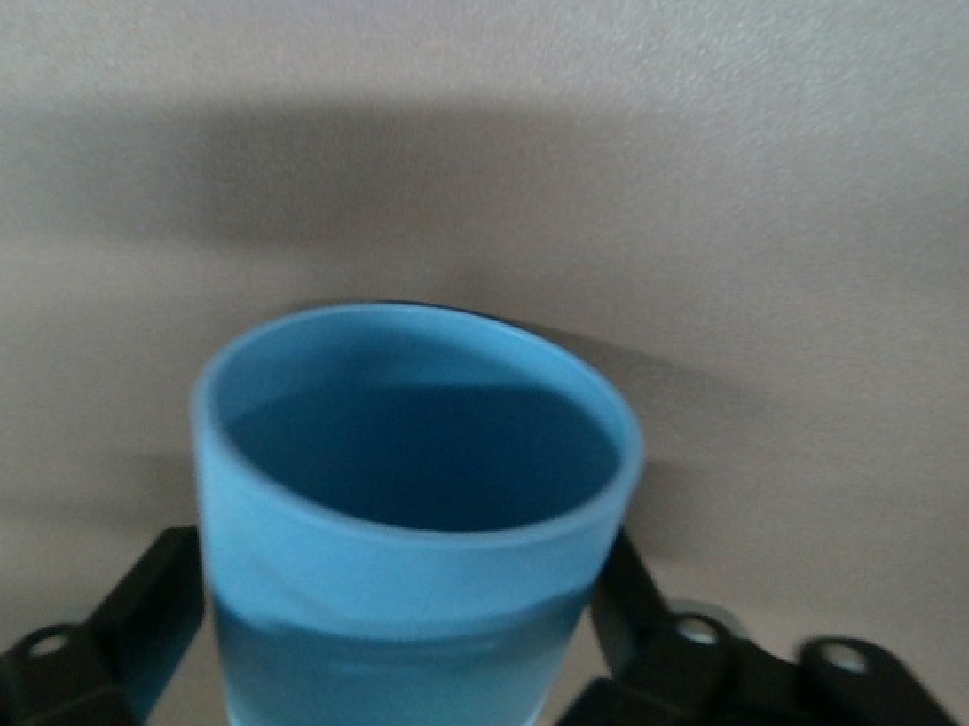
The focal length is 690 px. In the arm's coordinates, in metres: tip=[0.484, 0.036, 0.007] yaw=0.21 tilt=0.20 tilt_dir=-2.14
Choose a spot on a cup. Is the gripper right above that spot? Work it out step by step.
Cup: at (421, 473)
Going straight down, the gripper lands at: (403, 534)
Offset right in the picture ≈ 0.005 m
Offset up in the picture ≈ 0.017 m
Picture right, in the arm's axes = (cos(yaw), sin(yaw)) = (cos(0.21), sin(0.21)) = (0.978, 0.208)
Picture up, in the arm's axes = (-sin(yaw), cos(yaw)) = (-0.208, 0.978)
Move = offset right · picture right + offset up · picture up = 0.005 · (0.978, 0.208) + 0.017 · (-0.208, 0.978) = (0.001, 0.018) m
New position = tip + move = (0.484, 0.036) + (0.001, 0.018) = (0.485, 0.054) m
Distance to move = √(0.001² + 0.018²) = 0.018 m
Lined up (within 0.02 m)? 0.018 < 0.02, so yes
